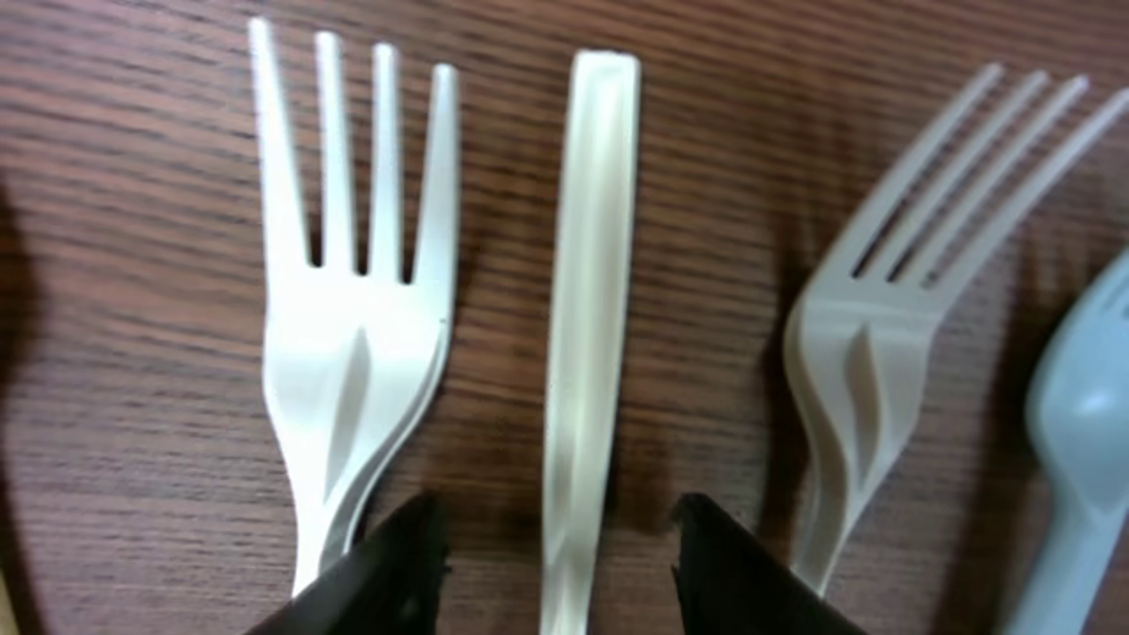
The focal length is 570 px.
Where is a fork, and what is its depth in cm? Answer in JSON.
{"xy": [358, 325], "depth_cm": 8.4}
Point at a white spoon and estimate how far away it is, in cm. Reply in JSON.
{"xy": [1080, 385], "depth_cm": 9.9}
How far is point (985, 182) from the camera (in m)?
0.092
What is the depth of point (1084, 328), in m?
0.096
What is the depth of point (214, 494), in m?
0.093
